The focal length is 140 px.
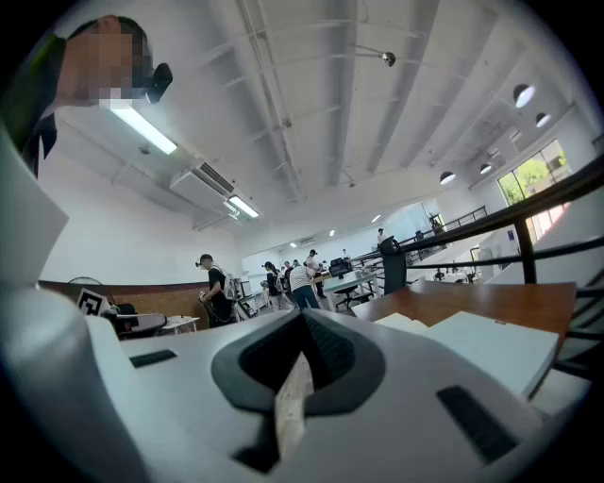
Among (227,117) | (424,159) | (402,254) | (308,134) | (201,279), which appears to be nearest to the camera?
(402,254)

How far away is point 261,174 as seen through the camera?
311.7cm

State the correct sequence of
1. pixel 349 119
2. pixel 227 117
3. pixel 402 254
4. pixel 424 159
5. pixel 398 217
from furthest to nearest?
pixel 398 217, pixel 424 159, pixel 349 119, pixel 227 117, pixel 402 254

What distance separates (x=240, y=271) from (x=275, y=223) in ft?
6.64

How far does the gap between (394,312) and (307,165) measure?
3.63m

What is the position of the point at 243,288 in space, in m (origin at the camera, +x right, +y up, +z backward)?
(-1.614, -1.374, -3.627)

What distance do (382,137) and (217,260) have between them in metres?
5.67

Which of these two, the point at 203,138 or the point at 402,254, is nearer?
the point at 402,254

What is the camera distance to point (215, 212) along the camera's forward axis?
3.44m

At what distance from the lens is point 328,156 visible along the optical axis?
3.32 meters

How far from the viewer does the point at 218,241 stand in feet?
12.90

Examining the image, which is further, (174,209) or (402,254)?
(174,209)

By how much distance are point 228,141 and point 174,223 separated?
225.0 cm

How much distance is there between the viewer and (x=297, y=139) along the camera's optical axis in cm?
257.3

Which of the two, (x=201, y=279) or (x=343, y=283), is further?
(x=201, y=279)

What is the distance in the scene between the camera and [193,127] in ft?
5.00

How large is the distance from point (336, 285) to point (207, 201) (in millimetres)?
2739

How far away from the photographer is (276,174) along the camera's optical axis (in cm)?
330.5

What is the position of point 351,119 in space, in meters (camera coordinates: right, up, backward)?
(0.942, 2.298, -2.188)

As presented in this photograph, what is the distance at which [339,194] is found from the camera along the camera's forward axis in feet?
15.10

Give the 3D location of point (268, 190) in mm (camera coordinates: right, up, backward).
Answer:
(-947, 1339, -3768)

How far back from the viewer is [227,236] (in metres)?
4.45

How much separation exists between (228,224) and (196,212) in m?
1.40
